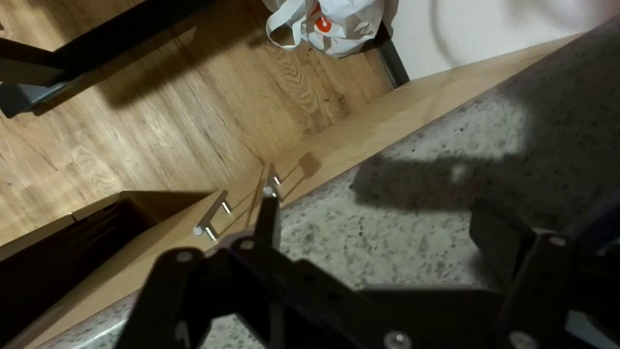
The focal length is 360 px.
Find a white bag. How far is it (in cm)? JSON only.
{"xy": [315, 17], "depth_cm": 81.5}
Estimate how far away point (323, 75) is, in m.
1.066
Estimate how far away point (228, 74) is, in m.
1.039
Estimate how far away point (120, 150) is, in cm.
104.0
